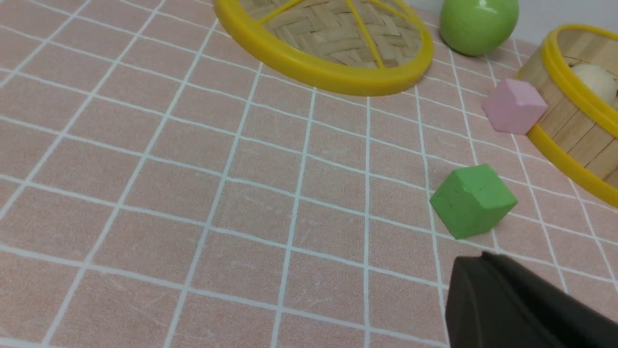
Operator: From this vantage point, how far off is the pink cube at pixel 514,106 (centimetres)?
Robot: 37.8 centimetres.
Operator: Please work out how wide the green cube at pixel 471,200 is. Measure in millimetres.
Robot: 47 millimetres.
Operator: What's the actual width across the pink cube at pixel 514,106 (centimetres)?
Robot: 4.8 centimetres.
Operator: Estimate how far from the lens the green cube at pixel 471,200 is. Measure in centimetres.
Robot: 27.2 centimetres.
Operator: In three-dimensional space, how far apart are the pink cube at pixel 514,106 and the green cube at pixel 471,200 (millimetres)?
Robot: 151 millimetres.
